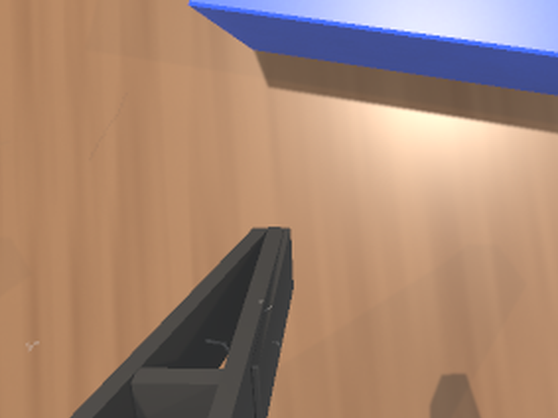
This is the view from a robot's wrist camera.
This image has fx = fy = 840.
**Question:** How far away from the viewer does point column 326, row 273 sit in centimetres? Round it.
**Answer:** 16 cm.

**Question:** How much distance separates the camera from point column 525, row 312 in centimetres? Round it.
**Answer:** 15 cm.

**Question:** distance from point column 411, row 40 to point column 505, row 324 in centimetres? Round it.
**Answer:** 5 cm.

